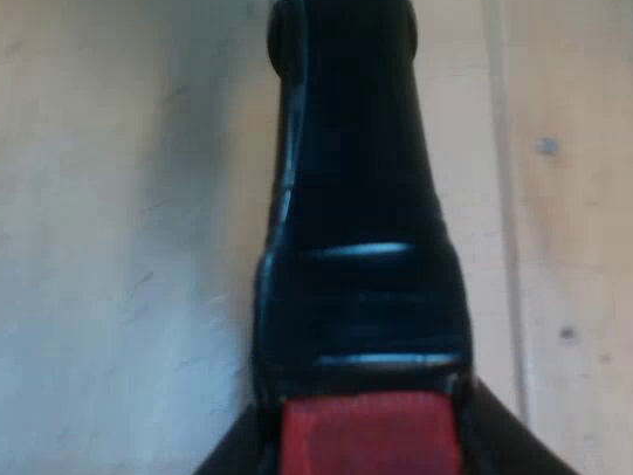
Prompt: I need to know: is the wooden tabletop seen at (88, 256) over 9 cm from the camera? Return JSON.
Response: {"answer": true}

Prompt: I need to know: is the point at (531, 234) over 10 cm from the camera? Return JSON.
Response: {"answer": true}

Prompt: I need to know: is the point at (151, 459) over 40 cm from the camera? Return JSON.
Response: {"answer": false}

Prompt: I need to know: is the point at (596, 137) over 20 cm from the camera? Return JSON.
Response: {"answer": true}

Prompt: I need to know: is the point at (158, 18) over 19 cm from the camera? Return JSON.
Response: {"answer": true}

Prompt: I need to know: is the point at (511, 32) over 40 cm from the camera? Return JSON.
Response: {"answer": false}

